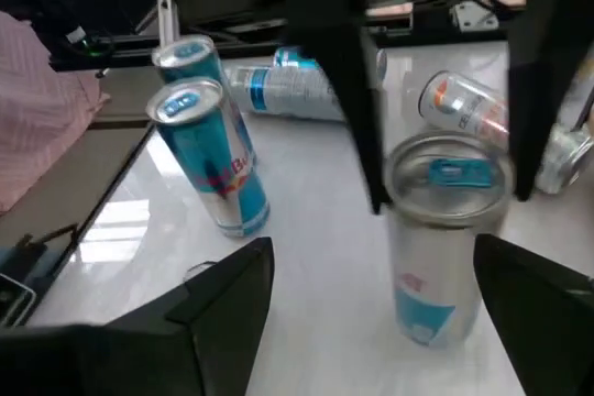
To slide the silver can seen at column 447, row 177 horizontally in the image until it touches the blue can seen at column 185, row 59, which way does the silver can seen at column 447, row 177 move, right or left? left
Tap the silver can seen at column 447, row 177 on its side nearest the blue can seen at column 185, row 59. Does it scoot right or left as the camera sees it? right
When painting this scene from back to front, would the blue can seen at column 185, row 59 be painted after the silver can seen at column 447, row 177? no
